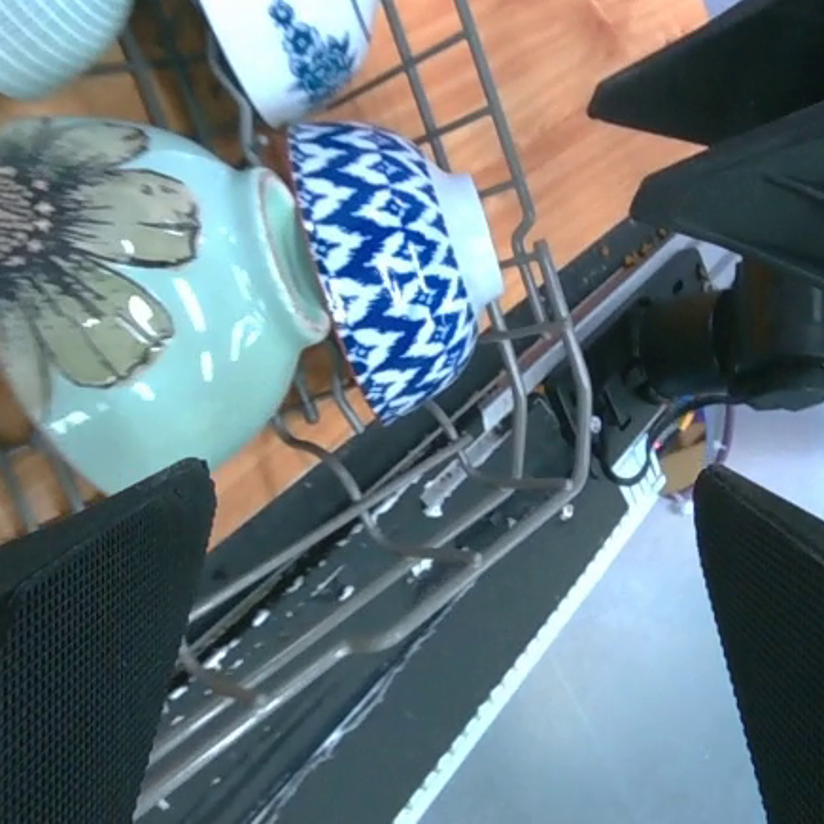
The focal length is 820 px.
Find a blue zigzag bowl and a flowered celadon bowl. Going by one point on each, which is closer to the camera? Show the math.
Blue zigzag bowl: at (394, 220), depth ≈ 25.8 cm
Flowered celadon bowl: at (138, 265), depth ≈ 19.8 cm
Compare the depths: 19.8 < 25.8
Closer: flowered celadon bowl
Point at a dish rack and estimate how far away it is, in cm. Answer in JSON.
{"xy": [462, 473], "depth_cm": 40.9}
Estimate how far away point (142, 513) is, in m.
0.120
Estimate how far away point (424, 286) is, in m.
0.263
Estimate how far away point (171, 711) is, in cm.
29.5
